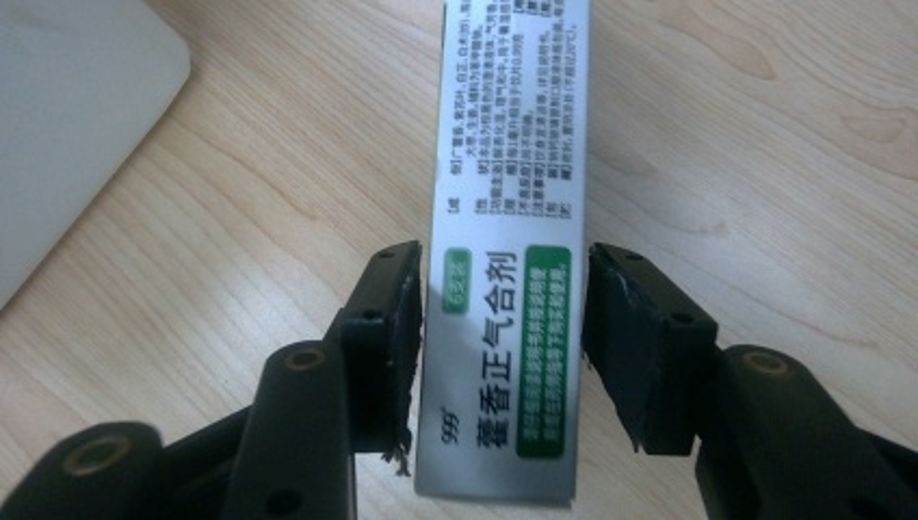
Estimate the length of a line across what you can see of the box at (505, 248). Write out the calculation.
Real span ≈ 2.7 cm
Edges: (428, 245), (584, 253)
Span in pixels = √((584 - 428)² + (253 - 245)²) = 156 px
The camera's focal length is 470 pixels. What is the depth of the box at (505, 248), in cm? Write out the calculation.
Distance from the camera = focal length · real span / span in pixels = 470 · 2.7 / 156 = 8.1 cm
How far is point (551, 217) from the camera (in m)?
0.083
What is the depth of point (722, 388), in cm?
6.7
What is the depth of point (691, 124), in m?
0.177
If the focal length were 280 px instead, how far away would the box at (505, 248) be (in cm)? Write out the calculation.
Distance from the camera = focal length · real span / span in pixels = 280 · 2.7 / 156 = 4.8 cm
